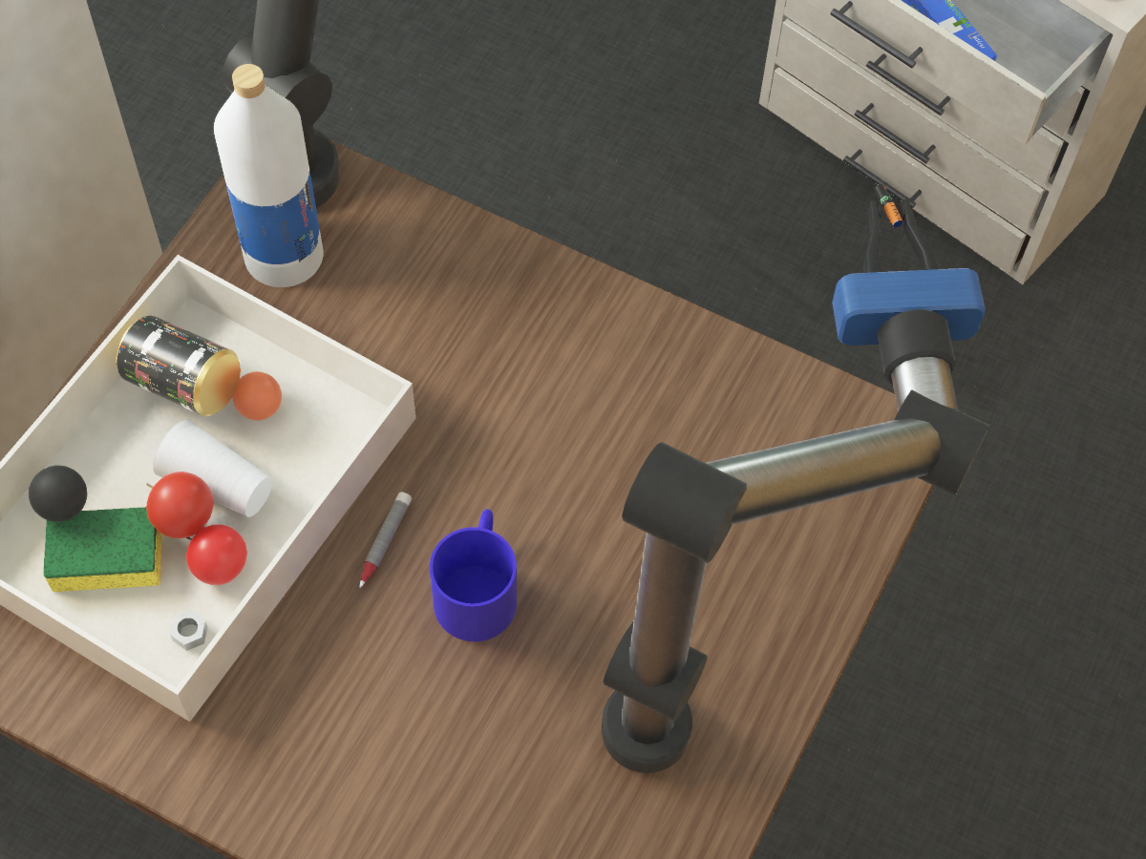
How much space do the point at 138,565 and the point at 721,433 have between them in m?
0.619

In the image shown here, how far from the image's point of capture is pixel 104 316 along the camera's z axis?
263.5cm

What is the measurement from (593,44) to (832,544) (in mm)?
1686

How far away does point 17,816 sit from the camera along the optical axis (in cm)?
273.5

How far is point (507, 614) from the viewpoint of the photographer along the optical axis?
1.895 metres

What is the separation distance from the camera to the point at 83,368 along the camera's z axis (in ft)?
6.464

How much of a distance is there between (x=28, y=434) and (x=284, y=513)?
0.269 metres

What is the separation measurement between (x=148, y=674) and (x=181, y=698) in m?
0.039

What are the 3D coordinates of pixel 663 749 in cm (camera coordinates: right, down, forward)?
(8.6, 30.7, 182.8)

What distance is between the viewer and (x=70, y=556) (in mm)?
1903

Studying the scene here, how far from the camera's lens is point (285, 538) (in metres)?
1.962

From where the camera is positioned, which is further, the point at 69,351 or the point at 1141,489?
the point at 1141,489

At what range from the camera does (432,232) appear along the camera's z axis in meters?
2.150

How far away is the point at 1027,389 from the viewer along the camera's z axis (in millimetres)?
3108

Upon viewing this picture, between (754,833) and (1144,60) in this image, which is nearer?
(754,833)

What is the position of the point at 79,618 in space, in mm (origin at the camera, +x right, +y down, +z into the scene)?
(-495, 189, 1915)

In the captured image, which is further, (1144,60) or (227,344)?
(1144,60)
